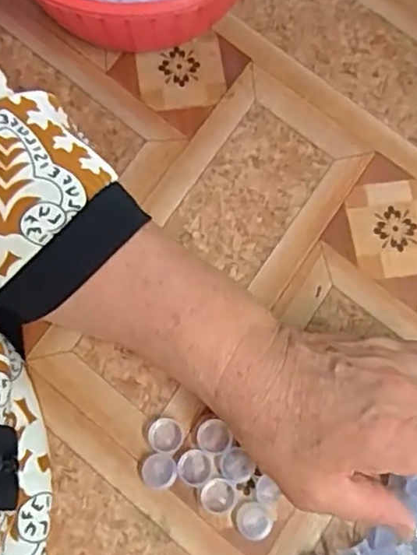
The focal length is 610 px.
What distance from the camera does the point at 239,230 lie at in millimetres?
388

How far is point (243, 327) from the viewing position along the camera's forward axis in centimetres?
30.8

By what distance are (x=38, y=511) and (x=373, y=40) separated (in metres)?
0.367

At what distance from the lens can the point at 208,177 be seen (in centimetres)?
39.8

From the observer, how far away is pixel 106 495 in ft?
1.124

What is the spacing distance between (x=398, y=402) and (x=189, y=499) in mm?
135

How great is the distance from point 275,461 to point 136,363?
110 mm

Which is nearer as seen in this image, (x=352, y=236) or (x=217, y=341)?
(x=217, y=341)

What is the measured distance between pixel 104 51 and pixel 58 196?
153 mm

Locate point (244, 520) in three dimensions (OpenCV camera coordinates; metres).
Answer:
(0.020, 0.135, 0.334)

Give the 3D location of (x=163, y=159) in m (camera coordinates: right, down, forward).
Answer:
(-0.030, -0.076, 0.402)

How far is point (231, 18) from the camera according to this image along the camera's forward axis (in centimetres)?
43.0

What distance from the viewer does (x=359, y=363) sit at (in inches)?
11.79

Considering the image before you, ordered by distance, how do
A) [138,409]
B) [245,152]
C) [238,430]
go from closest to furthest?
1. [238,430]
2. [138,409]
3. [245,152]

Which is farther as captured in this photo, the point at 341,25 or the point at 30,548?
the point at 341,25

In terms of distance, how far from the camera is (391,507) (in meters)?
0.308

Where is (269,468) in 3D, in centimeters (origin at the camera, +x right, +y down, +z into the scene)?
(3.0, 9.4, 29.7)

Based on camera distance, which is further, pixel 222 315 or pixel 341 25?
pixel 341 25

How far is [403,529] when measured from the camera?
1.026 ft

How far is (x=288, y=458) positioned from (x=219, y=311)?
0.258ft

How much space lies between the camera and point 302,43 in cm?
42.8

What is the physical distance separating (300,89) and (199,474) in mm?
259

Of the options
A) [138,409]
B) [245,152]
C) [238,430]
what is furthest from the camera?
[245,152]
